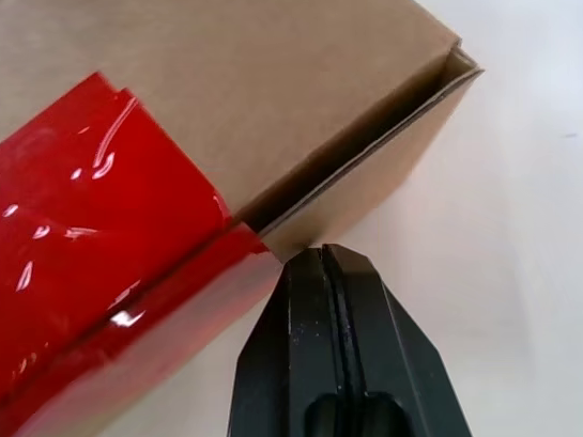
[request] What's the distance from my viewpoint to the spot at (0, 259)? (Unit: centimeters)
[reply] I'd say 7 cm.
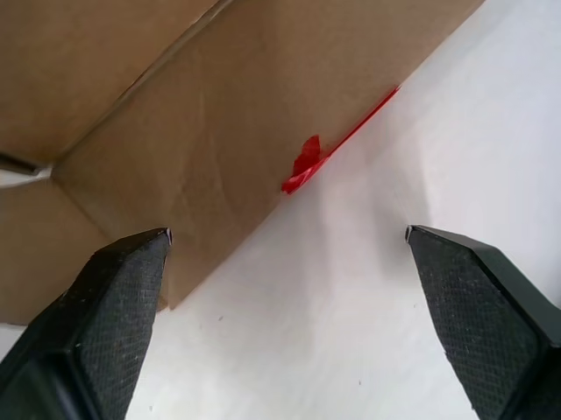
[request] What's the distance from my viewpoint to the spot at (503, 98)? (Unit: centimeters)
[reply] I'd say 11 cm.
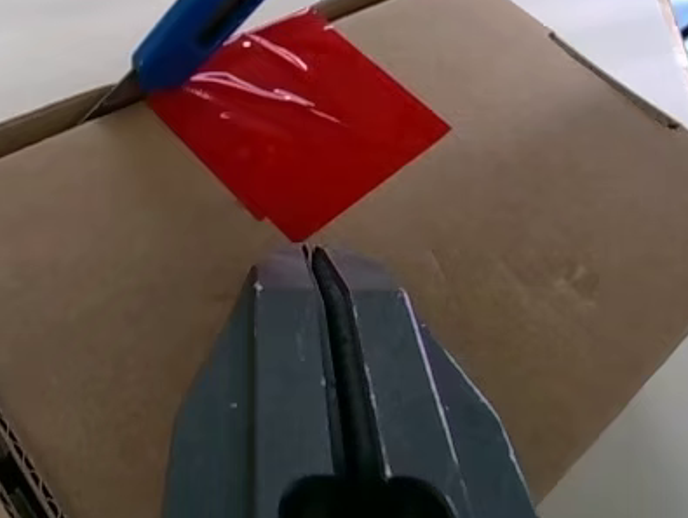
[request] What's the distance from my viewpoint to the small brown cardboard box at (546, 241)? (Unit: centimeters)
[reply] I'd say 13 cm.
